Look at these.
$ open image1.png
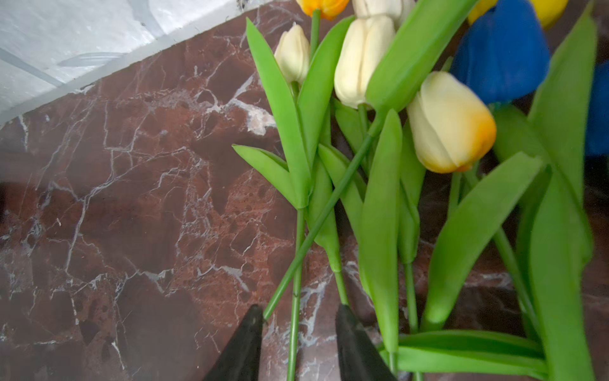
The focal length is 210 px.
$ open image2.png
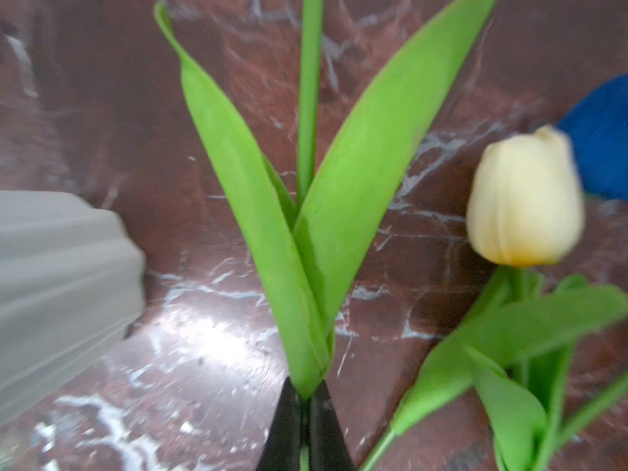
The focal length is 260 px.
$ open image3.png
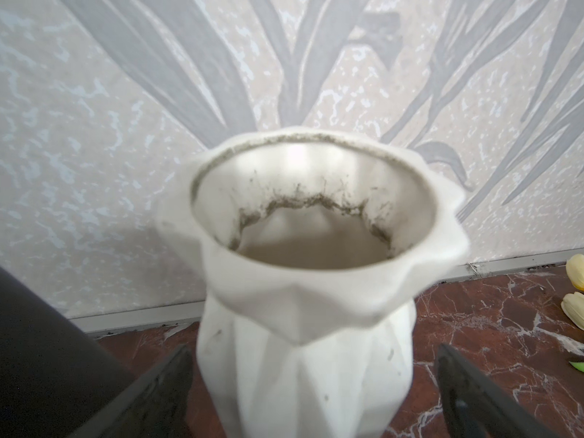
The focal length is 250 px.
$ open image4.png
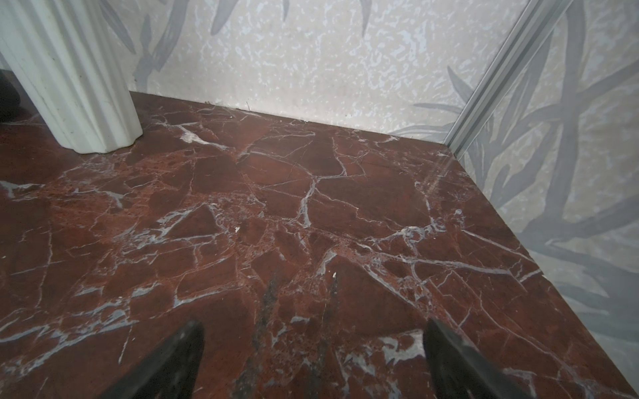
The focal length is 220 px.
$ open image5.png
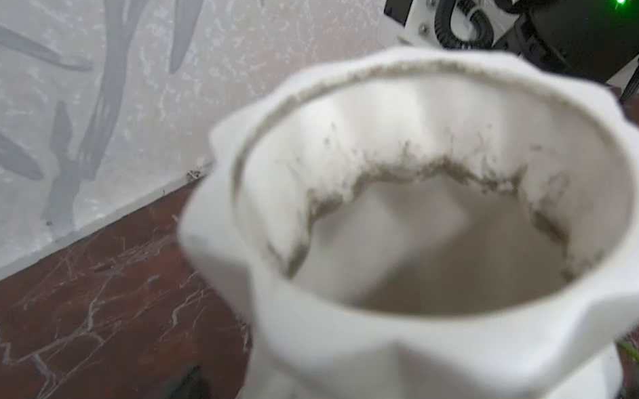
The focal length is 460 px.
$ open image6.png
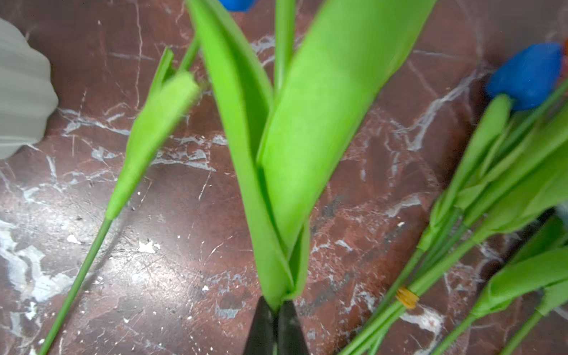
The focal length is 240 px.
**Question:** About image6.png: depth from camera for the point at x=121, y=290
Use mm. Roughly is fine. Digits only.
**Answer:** 176

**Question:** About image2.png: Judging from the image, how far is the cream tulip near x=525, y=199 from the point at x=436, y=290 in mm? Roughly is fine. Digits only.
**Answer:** 53

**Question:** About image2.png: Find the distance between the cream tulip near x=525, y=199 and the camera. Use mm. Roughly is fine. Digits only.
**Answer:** 98

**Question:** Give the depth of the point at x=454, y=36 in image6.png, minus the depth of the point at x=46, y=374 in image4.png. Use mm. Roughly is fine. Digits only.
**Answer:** 56

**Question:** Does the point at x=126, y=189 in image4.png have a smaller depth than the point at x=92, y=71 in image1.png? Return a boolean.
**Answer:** True

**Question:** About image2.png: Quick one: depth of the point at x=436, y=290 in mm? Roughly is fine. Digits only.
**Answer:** 132

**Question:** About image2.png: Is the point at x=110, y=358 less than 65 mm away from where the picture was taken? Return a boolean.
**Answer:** False

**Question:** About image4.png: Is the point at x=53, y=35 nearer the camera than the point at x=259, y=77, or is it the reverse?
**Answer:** point at x=53, y=35

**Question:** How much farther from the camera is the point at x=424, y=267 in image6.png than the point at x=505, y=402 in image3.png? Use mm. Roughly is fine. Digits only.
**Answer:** 132

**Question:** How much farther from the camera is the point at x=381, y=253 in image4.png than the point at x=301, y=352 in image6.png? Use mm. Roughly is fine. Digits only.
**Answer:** 163

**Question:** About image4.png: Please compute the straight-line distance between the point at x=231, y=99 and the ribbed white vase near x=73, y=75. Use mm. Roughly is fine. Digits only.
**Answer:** 233

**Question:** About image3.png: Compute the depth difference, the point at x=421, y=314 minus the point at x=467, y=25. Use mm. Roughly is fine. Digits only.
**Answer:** 94

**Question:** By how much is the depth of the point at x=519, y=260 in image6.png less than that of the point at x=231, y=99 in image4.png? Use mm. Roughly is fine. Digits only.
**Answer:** 207

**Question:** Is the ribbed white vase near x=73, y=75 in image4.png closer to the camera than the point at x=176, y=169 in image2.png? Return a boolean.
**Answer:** False

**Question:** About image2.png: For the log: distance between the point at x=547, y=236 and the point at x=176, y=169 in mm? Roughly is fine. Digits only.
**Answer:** 158

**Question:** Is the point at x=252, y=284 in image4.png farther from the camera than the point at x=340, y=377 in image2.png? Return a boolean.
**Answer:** True

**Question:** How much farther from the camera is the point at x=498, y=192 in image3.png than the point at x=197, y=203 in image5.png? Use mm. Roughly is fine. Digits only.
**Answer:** 249

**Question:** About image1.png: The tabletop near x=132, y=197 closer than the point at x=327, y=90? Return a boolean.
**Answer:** False

